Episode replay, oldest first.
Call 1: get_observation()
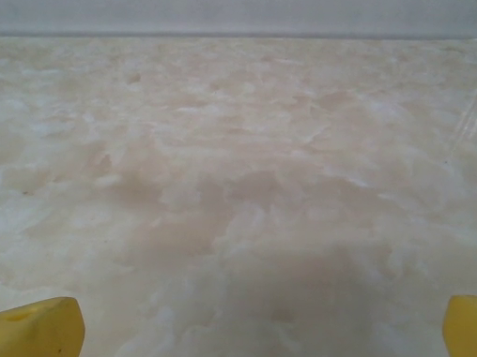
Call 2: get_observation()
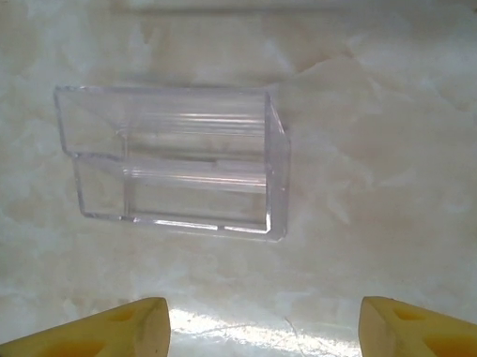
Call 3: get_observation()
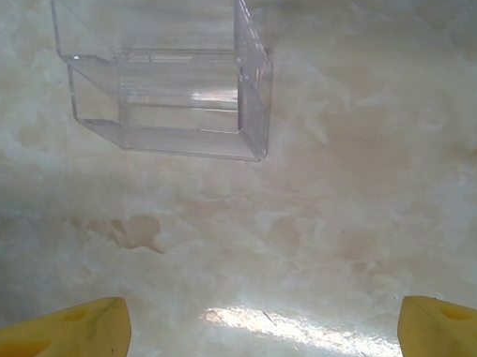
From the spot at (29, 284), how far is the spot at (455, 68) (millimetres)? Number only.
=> 340
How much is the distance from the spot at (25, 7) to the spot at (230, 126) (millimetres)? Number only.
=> 181
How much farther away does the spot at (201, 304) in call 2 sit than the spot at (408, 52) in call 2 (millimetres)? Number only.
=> 51
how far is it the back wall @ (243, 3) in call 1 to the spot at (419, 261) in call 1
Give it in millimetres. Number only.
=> 338
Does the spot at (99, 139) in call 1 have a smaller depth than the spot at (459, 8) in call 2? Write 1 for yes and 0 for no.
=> 0
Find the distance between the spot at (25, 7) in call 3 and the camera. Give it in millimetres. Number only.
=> 277
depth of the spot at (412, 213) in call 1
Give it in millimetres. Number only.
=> 235
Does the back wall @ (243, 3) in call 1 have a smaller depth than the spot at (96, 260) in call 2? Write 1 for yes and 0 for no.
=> 0
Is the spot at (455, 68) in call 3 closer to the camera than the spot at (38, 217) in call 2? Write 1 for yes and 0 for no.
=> 1
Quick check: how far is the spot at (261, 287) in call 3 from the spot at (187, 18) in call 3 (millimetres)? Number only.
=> 181
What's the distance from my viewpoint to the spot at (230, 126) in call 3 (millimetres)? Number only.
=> 238
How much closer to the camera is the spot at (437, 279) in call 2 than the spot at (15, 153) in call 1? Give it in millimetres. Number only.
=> 82
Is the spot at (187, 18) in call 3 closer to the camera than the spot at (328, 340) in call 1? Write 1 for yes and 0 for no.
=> 0
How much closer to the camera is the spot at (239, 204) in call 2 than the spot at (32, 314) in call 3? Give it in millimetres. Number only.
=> 82
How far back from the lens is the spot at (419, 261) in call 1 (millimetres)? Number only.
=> 211
